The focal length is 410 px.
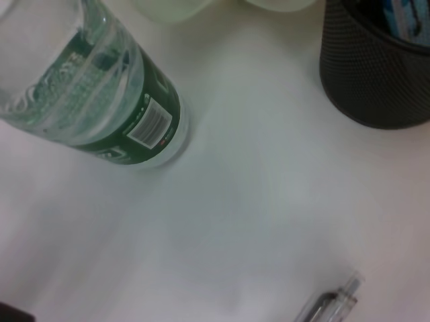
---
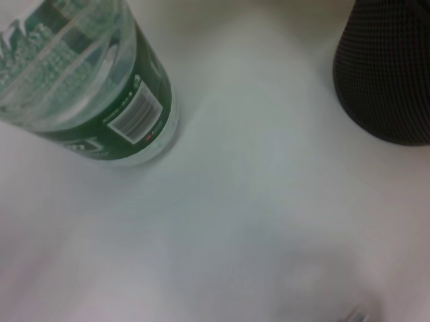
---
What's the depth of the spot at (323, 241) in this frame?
20.1 centimetres
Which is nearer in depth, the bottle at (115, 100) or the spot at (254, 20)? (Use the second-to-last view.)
the bottle at (115, 100)
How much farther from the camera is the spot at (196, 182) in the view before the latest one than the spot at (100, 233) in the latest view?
3.6 centimetres
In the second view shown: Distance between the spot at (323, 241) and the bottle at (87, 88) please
13.2 centimetres
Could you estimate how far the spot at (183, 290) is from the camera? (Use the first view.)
23.7 centimetres
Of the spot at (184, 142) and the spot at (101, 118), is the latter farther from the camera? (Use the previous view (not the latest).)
no
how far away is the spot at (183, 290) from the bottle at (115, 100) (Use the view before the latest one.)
12.4 centimetres
